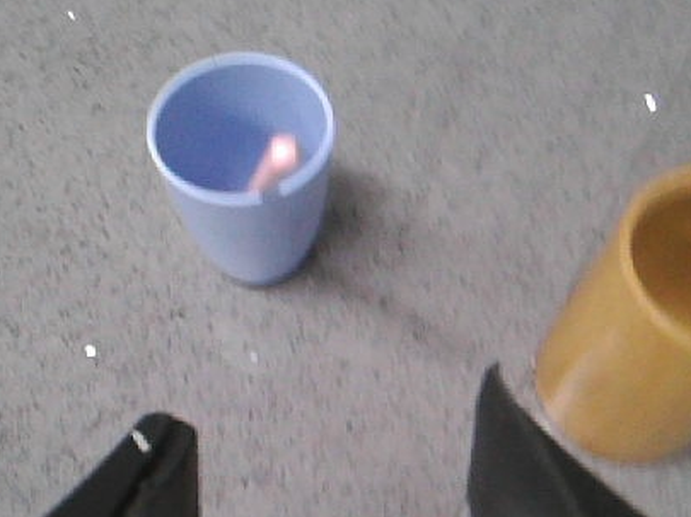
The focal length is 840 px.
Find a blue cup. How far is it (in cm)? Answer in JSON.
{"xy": [214, 116], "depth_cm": 38.5}
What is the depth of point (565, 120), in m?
0.485
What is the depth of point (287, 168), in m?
0.377
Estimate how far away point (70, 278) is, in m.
0.437
